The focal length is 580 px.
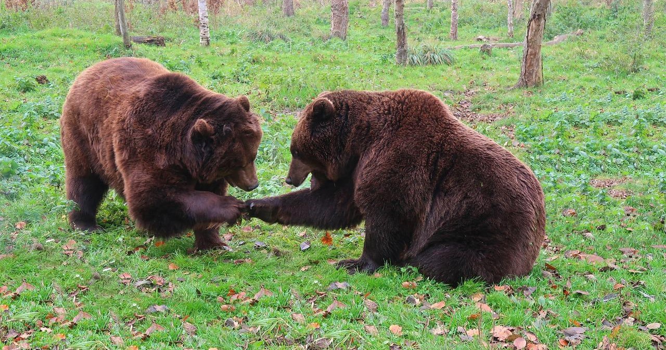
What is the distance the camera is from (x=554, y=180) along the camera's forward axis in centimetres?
887

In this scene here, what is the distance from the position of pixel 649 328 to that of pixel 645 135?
24.5 ft

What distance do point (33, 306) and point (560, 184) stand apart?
709 centimetres

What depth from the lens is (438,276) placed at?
555 cm

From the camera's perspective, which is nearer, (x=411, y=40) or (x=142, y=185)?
(x=142, y=185)

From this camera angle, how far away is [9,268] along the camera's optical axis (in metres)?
5.60

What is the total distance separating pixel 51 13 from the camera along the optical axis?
72.2 feet

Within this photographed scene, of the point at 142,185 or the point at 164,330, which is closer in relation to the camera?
the point at 164,330

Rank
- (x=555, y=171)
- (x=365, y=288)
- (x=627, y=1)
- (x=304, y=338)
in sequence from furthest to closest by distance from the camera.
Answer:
(x=627, y=1) > (x=555, y=171) > (x=365, y=288) > (x=304, y=338)

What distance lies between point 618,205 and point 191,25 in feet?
65.0

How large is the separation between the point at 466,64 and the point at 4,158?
581 inches

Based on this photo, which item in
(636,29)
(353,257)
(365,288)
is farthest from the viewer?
(636,29)

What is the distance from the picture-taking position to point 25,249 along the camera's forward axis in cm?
602

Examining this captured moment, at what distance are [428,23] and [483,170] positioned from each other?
24847 millimetres

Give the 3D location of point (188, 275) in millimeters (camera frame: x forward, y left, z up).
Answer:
(5770, 1436, -995)

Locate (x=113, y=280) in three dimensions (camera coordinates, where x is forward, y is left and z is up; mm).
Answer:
(5559, 2094, -1009)

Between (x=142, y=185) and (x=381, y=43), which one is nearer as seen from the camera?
(x=142, y=185)

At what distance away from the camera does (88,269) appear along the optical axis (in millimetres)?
5695

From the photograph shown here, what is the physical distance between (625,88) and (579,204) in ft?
30.1

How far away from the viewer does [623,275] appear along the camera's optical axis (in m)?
5.79

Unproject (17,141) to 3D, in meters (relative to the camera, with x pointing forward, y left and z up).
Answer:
(9.55, 5.18, 0.55)

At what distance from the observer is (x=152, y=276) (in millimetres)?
5723

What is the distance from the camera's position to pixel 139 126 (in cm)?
595
